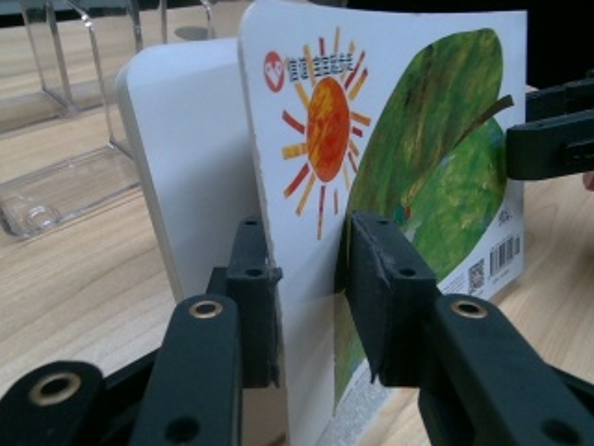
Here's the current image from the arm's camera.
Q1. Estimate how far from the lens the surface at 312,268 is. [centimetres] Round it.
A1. Its depth is about 9 cm.

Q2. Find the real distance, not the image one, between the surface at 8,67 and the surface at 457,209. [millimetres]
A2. Roughly 359 mm.

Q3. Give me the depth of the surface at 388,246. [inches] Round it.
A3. The surface at 388,246 sits about 3 in away.

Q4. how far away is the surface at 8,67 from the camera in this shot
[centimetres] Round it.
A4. That's 32 cm.

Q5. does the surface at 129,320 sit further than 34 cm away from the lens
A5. No

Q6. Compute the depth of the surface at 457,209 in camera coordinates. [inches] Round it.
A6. 6 in from the camera.

